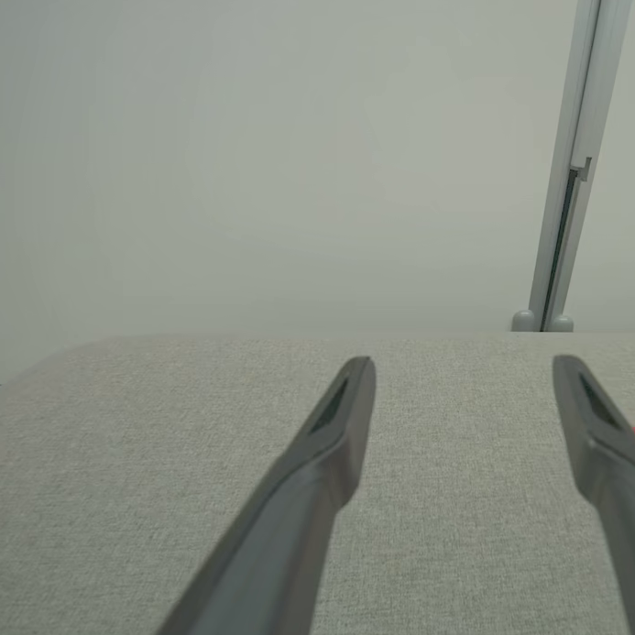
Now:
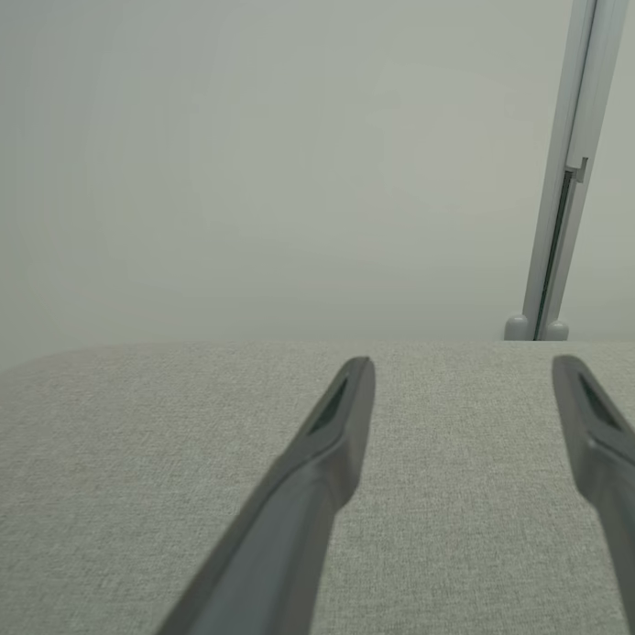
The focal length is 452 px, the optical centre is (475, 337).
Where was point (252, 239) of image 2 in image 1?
[270, 237]
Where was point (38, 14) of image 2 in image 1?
[71, 24]
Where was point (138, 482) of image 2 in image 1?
[180, 452]
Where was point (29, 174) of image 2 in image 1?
[61, 175]
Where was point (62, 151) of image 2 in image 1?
[92, 154]
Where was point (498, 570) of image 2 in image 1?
[502, 527]
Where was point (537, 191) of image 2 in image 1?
[543, 189]
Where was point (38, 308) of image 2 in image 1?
[67, 302]
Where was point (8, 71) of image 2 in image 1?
[42, 78]
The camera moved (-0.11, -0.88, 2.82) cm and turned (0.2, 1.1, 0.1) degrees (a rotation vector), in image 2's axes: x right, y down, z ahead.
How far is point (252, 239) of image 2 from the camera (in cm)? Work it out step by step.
Same point in image 1: (270, 237)
Lens distortion: small
Without the rotation = (270, 237) rotated by (-0.2, -1.1, -0.1) degrees = (259, 238)
Disparity in x = 259 - 252 = 7 px, too small to triangulate
Depth ≈ 66.2 cm
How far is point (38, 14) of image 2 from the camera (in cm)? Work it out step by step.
Same point in image 1: (71, 24)
Lens distortion: too large to triangulate
Depth ≈ 49.1 cm
